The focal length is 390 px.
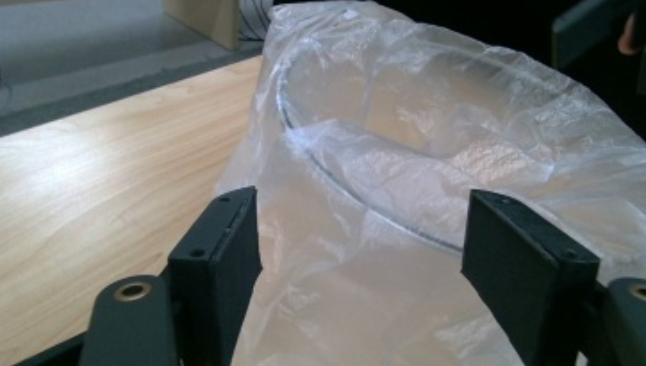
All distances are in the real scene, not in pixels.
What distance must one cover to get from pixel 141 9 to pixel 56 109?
1.024 meters

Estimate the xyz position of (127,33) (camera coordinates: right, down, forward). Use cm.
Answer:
(-95.2, -73.0, 191.3)

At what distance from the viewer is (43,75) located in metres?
1.517

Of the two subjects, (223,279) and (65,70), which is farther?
(65,70)

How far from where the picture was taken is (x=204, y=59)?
1.857 meters

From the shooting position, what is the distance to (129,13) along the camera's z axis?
2074mm

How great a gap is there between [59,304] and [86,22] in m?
2.128

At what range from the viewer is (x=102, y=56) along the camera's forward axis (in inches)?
67.03

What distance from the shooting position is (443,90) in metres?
0.233

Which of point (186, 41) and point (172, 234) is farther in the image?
point (186, 41)

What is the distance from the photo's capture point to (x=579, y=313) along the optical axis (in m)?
0.067

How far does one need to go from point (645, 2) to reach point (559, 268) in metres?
0.240

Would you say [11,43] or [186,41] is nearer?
[11,43]

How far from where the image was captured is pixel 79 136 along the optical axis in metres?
0.348

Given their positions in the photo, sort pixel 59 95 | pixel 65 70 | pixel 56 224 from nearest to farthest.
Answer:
pixel 56 224, pixel 59 95, pixel 65 70

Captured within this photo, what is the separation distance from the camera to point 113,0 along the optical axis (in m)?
2.159

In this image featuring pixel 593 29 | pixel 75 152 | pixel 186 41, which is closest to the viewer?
pixel 593 29

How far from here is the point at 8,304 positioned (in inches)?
8.95

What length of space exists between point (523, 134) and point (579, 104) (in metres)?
0.032

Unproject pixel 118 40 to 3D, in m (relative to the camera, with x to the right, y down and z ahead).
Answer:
(-0.955, -0.668, 1.836)

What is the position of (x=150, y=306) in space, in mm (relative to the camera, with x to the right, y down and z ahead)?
(-28, 20, 63)

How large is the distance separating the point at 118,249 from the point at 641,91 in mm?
318

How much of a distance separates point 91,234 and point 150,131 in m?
0.130
